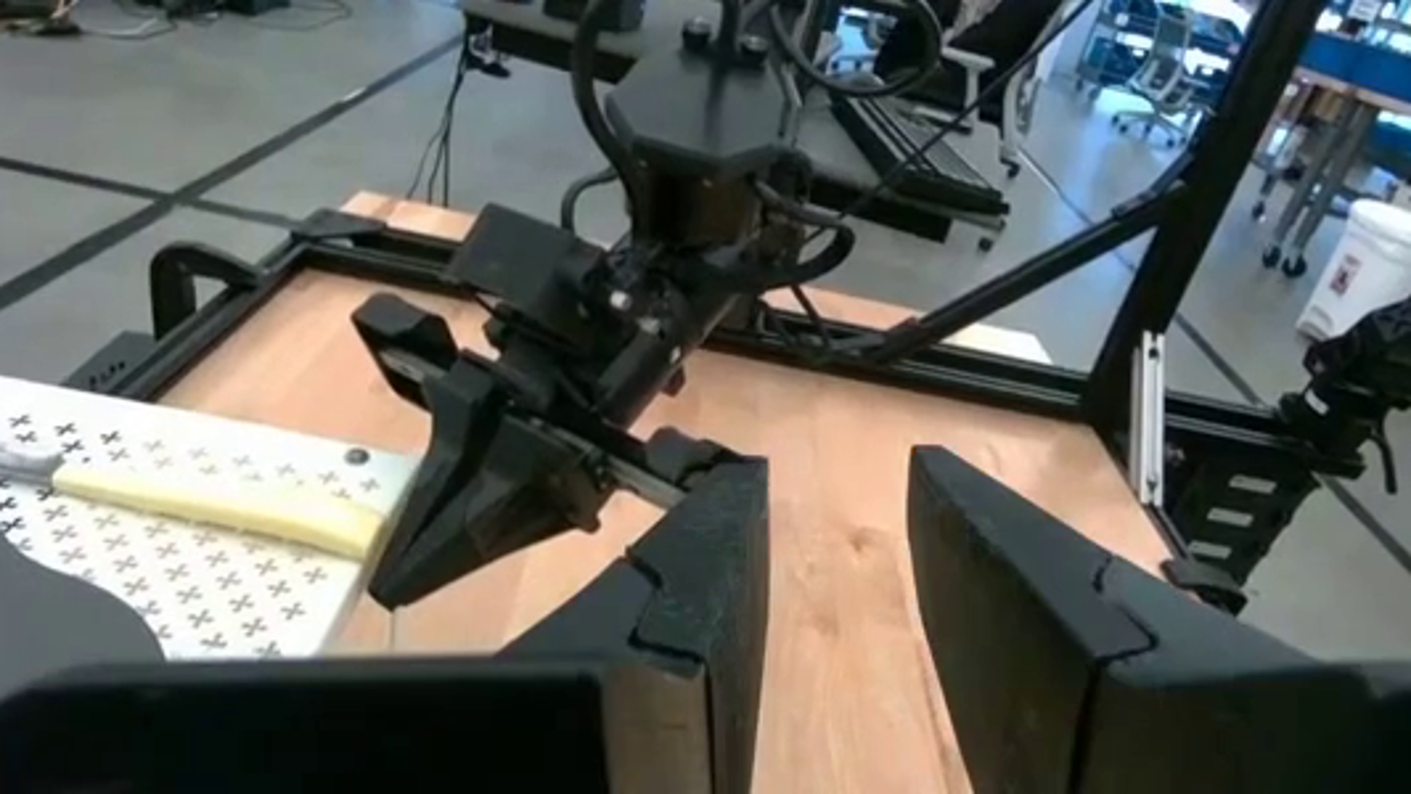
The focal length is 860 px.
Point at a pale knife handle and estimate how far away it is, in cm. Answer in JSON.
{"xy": [297, 514], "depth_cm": 30.4}
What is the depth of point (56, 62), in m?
3.302
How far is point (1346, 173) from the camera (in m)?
4.293
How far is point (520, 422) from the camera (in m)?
0.306
